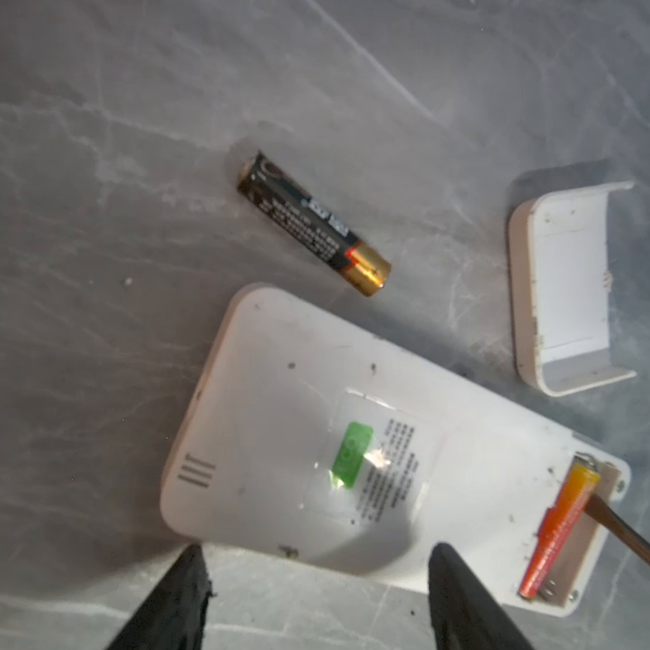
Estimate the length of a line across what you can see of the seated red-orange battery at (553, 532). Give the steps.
Actual span ≈ 4.3 cm
Opposite edges: (520, 595), (591, 462)
Apparent span = √((591 − 520)² + (595 − 462)²) = 151 px
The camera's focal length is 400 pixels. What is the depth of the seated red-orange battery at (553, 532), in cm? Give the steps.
Depth = focal length × actual span ÷ apparent span = 400 × 4.3 ÷ 151 = 11.4 cm
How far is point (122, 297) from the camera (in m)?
0.10
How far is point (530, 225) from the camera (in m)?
0.11
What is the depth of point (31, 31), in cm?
8.7
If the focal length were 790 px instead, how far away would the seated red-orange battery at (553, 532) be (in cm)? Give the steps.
Depth = focal length × actual span ÷ apparent span = 790 × 4.3 ÷ 151 = 22.5 cm
